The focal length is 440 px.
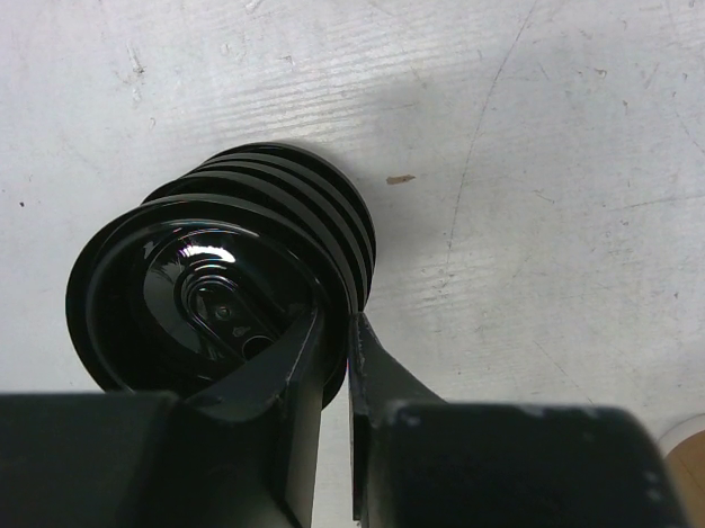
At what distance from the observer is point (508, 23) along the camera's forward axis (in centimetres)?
17.4

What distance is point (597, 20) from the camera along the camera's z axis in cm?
17.1

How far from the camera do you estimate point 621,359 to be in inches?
8.44

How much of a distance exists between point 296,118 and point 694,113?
163 mm

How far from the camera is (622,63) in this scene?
17.5cm

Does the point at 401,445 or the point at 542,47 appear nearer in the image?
the point at 401,445

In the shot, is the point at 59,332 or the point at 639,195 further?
the point at 59,332

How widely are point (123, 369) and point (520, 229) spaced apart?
17.0 cm

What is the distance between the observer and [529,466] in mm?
30

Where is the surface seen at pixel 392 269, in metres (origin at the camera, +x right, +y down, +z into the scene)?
(0.019, 0.003, 0.211)

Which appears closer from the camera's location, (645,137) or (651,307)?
(645,137)

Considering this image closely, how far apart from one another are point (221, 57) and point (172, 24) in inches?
0.95

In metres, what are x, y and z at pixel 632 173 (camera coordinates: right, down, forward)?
(0.119, -0.038, 0.187)

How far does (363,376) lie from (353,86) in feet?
0.455

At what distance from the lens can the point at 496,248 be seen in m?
0.203

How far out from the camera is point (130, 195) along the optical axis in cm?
21.2

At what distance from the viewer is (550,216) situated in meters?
0.196
